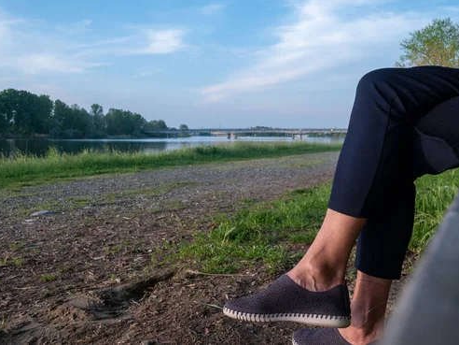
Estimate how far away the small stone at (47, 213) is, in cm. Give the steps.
Opposite edges: (30, 214), (59, 211)
Physical size: about 36.1 cm
Size in the image = sqrt((59 - 30)^2 + (214 - 211)^2) = 29 px
Focal length: about 440 px
Distance = focal length * physical size / size in the image = 440 * 36.1 / 29 = 547.7 cm
